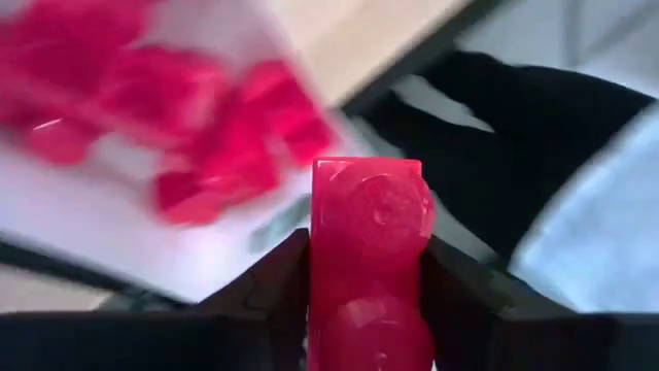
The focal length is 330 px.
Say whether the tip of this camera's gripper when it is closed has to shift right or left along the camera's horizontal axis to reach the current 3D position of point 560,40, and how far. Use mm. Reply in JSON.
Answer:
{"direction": "right", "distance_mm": 856}

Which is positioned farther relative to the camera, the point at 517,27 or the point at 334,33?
the point at 517,27

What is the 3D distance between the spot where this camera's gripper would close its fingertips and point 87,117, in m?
0.132

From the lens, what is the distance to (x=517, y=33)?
44.90 inches

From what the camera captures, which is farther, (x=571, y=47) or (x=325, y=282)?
(x=571, y=47)

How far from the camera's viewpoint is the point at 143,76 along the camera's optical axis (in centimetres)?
15.1

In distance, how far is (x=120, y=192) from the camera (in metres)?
0.183

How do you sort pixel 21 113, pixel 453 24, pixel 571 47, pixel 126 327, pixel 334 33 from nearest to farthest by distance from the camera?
1. pixel 126 327
2. pixel 21 113
3. pixel 334 33
4. pixel 453 24
5. pixel 571 47

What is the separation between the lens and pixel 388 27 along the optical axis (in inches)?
9.46

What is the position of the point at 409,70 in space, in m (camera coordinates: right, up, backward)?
(0.063, 0.096, -0.272)

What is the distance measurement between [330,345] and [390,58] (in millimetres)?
232

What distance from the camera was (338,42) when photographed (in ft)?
0.760

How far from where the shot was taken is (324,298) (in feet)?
0.279

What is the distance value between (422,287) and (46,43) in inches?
6.38

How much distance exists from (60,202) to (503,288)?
0.178 m

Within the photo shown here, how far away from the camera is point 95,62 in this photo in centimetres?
13.9

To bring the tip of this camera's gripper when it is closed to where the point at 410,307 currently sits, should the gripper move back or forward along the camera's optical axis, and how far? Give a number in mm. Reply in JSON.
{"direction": "back", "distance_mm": 28}

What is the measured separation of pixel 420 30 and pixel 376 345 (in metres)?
0.244

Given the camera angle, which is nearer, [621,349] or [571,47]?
[621,349]

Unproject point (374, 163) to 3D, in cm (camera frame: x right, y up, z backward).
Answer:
(1.1, 0.6, -8.6)

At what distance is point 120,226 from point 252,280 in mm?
142

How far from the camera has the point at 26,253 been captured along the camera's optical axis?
0.473ft

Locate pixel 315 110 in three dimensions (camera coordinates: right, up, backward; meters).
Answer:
(-0.010, 0.046, -0.197)

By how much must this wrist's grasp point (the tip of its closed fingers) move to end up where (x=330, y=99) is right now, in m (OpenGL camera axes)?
(-0.011, 0.088, -0.149)

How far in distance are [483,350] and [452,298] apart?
1.3 cm

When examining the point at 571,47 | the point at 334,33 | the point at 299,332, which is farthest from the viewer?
the point at 571,47

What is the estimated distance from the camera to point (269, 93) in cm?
18.3
